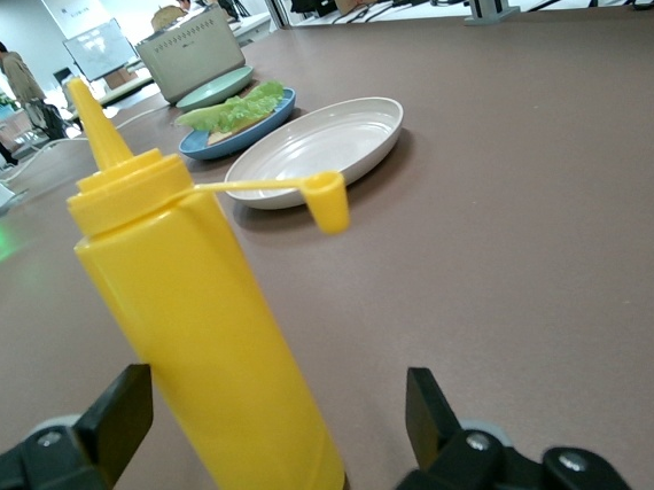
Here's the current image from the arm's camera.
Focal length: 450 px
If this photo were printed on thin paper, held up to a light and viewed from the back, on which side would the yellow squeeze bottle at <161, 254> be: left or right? Right
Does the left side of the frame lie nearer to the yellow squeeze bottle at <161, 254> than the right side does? Yes
